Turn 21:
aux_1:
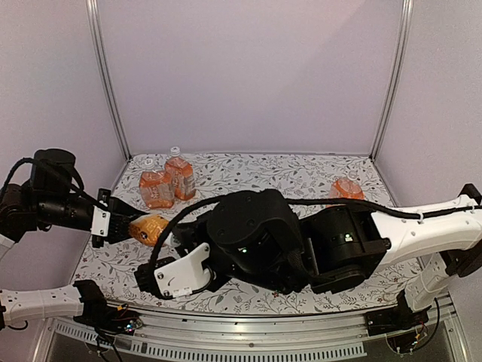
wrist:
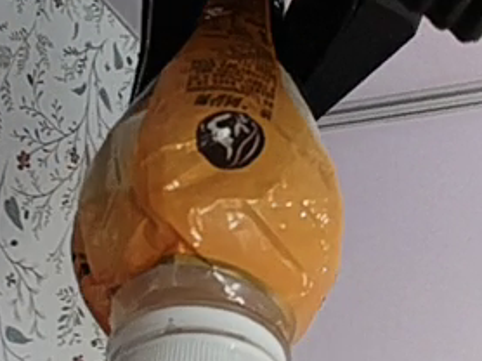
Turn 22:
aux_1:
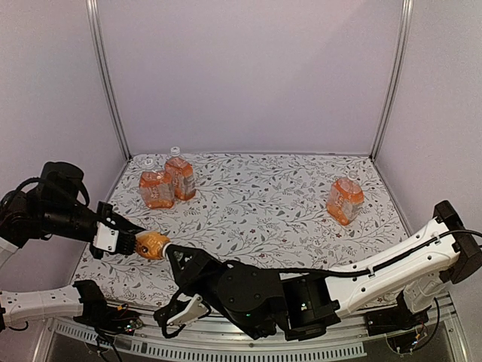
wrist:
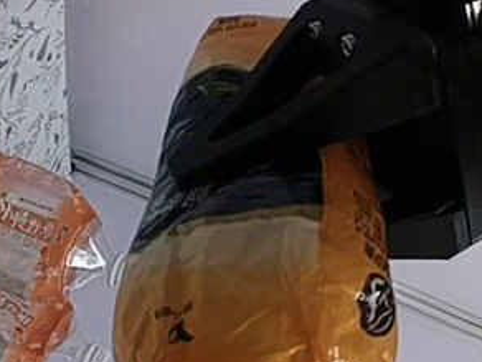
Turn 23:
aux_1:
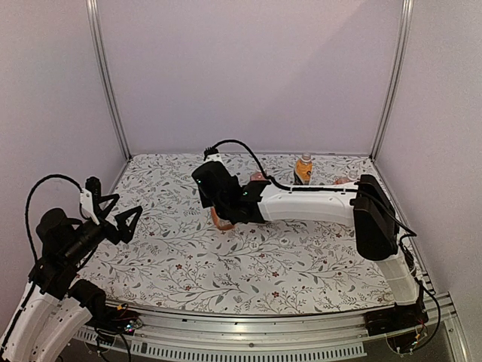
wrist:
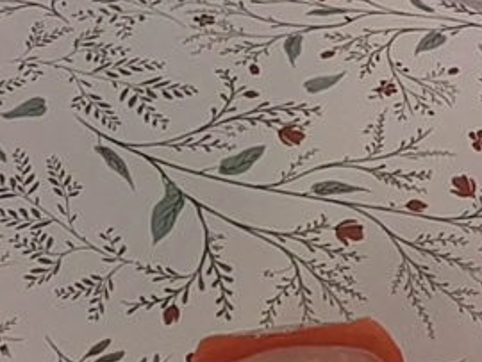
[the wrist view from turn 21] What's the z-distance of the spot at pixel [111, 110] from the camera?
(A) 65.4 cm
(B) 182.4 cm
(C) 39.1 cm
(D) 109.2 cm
A
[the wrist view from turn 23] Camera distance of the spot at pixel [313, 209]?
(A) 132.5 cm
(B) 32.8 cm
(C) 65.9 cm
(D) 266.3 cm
B
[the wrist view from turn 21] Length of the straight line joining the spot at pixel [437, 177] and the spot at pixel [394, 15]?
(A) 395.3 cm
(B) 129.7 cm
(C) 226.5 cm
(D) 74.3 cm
D
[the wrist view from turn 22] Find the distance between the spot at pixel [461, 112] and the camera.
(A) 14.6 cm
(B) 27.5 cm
A
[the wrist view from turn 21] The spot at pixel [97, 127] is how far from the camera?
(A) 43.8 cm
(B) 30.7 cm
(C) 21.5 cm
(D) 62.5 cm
D
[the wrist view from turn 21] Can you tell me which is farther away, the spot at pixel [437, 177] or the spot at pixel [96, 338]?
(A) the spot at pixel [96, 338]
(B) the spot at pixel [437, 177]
B
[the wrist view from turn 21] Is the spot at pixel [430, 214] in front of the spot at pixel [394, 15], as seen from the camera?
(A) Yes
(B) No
B
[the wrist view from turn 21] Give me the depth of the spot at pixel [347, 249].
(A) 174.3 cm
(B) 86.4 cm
B
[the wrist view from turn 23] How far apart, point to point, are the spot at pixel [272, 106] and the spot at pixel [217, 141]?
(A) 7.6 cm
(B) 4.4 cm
B
